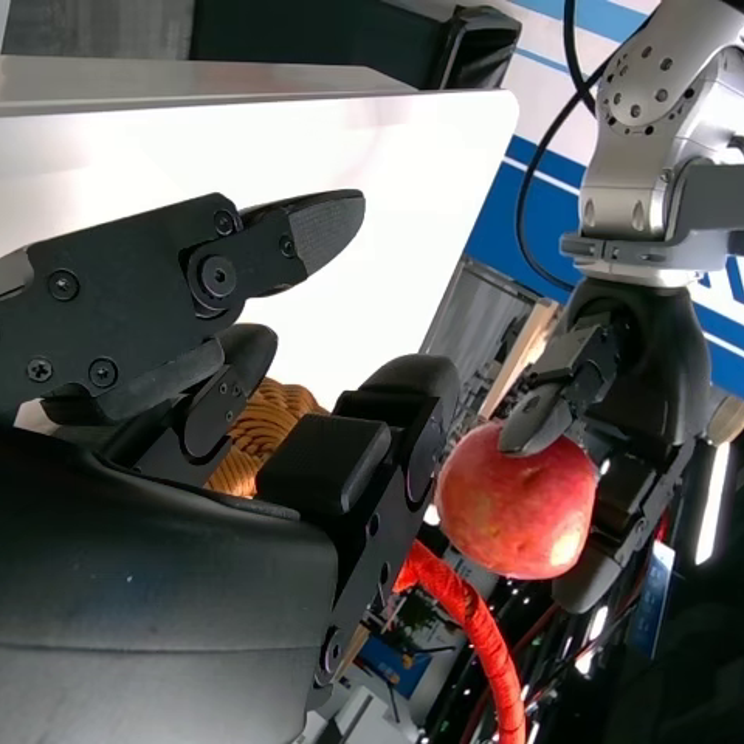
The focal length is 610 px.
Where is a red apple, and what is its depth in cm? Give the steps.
Location: (515, 512)
Opposite edges: (498, 572), (524, 457)
Size in the image = √((524 - 498)² + (572 - 457)²) = 118 px
Real size ≈ 5.9 cm
Distance from the camera = focal length × real size / size in the image = 610 × 5.9 / 118 = 30.5 cm
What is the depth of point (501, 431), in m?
0.303
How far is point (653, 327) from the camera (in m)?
0.300
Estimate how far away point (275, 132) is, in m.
0.266
